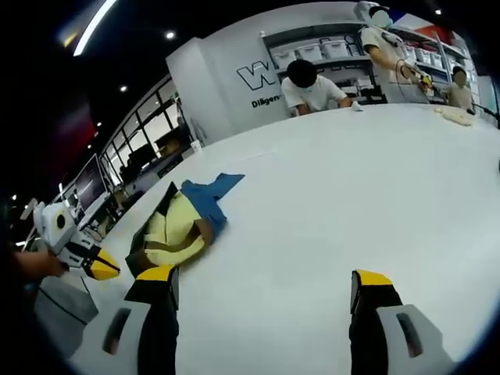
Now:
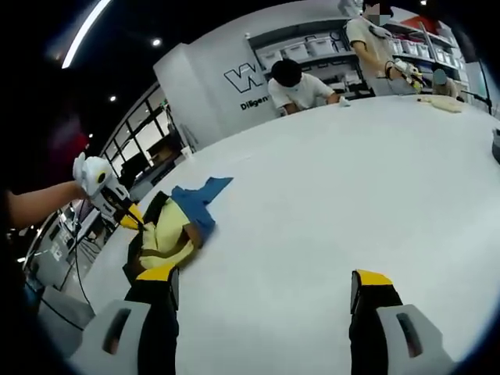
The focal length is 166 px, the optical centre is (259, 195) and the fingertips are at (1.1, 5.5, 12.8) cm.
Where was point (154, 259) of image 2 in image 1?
[160, 253]
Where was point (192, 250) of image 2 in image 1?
[203, 246]
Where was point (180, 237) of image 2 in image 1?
[189, 232]
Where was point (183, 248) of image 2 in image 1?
[193, 244]
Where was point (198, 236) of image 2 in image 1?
[210, 232]
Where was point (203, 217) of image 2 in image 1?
[214, 213]
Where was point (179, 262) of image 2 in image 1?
[187, 258]
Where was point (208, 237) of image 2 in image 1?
[220, 234]
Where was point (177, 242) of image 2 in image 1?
[186, 237]
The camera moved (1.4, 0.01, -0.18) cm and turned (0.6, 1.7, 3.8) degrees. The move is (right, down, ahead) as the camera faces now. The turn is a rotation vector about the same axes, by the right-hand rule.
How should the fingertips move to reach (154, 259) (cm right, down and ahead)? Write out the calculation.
In image 1: (160, 253)
Lens distortion: too large to triangulate
Depth ≈ 21.0 cm
Right of the camera ≈ -16.8 cm
Down from the camera ≈ 10.2 cm
Offset = (right, down, depth) - fingertips = (-16.8, 10.2, 21.0) - (1.1, 5.5, 12.8) = (-17.9, 4.7, 8.2) cm
Between the fingers? no
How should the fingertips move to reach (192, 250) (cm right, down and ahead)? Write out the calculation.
In image 1: (203, 246)
Lens distortion: small
Without the rotation = (203, 246) rotated by (-0.6, -1.7, -3.8) degrees = (201, 252)
Parallax in x = 201 - 192 = 9 px, too small to triangulate
Depth ≈ 22.8 cm
Right of the camera ≈ -10.2 cm
Down from the camera ≈ 8.4 cm
Offset = (right, down, depth) - fingertips = (-10.2, 8.4, 22.8) - (1.1, 5.5, 12.8) = (-11.3, 2.9, 10.0) cm
Between the fingers? no
